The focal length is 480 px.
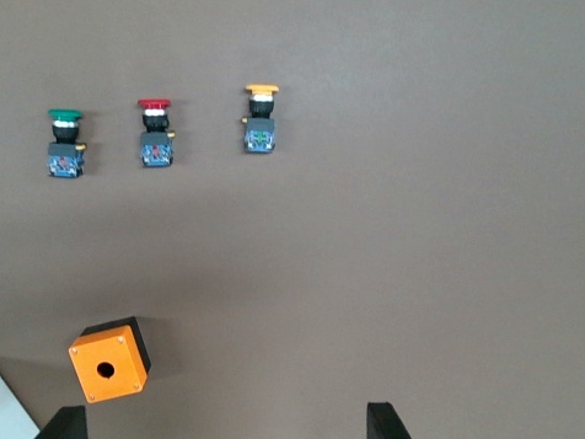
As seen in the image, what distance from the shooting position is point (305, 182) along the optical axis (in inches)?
23.83

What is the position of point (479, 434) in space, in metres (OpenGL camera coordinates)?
(0.274, -0.315, -0.699)

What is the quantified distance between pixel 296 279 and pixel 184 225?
162 mm

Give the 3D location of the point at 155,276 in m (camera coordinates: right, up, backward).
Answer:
(-0.179, -0.074, -0.608)

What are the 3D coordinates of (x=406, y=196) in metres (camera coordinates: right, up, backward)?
(0.144, 0.029, -0.621)

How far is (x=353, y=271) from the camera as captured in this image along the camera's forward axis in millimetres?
634

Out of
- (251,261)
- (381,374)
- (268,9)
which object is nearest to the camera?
(268,9)

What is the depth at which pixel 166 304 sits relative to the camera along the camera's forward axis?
617mm

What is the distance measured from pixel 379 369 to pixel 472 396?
0.145 meters

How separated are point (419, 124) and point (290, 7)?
210 millimetres

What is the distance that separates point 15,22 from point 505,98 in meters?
0.594

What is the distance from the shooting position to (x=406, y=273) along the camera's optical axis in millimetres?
642

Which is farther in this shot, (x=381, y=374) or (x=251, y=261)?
(x=381, y=374)

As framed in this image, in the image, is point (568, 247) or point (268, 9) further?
point (568, 247)

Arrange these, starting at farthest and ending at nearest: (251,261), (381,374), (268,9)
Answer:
(381,374), (251,261), (268,9)

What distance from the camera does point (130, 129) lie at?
572 millimetres

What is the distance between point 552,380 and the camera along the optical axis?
693 mm

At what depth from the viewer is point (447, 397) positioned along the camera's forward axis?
2.242 feet

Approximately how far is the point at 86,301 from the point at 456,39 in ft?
1.865

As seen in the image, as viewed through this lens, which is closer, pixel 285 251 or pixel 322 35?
pixel 322 35

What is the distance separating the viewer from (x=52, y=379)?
2.033ft

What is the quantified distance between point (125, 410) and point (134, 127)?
1.272ft

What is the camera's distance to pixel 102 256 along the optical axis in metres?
0.597
